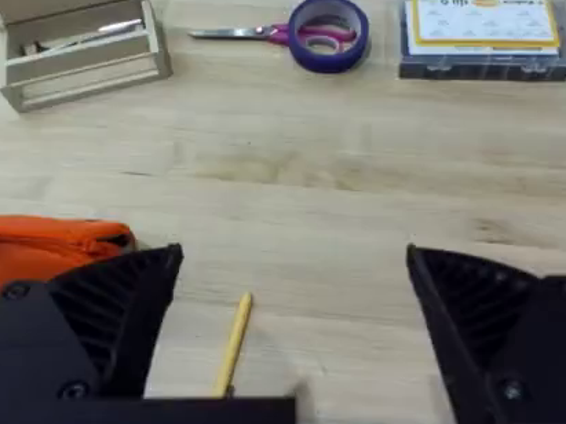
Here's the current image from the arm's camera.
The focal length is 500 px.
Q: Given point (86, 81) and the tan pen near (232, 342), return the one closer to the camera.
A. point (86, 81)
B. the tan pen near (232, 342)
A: B
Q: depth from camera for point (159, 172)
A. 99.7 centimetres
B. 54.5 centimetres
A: B
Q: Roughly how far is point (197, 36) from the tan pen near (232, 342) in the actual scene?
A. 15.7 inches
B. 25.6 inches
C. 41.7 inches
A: A
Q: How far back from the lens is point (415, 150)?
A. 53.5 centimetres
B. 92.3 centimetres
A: A
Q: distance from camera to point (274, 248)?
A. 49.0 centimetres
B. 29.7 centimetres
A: A
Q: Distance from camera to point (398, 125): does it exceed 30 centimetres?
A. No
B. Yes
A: B
